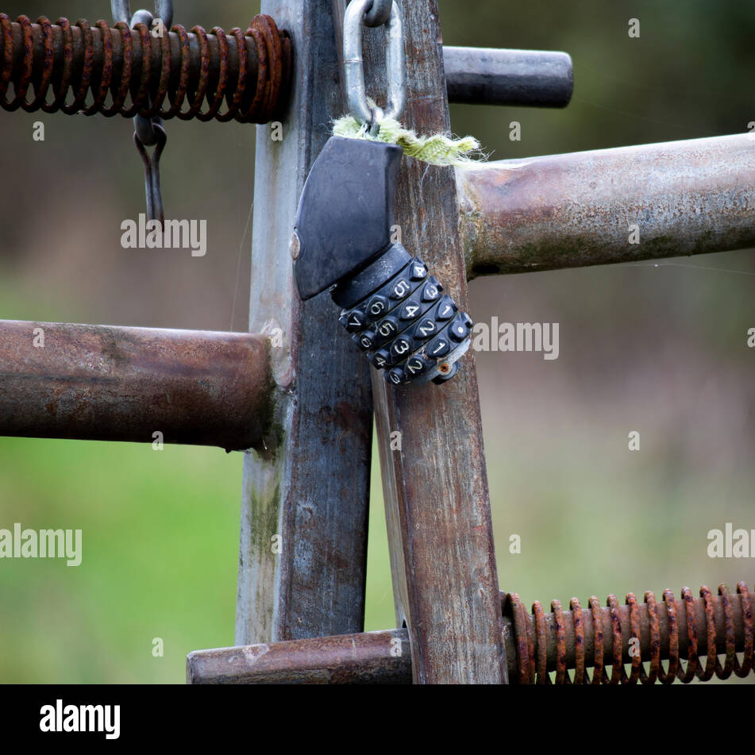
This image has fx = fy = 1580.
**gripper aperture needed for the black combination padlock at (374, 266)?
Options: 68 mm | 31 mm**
31 mm

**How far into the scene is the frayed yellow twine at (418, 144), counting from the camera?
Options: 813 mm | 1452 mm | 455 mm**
455 mm

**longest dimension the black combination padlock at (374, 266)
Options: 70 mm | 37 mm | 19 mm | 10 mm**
70 mm

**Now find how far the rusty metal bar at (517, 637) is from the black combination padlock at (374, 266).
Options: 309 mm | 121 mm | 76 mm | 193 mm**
121 mm

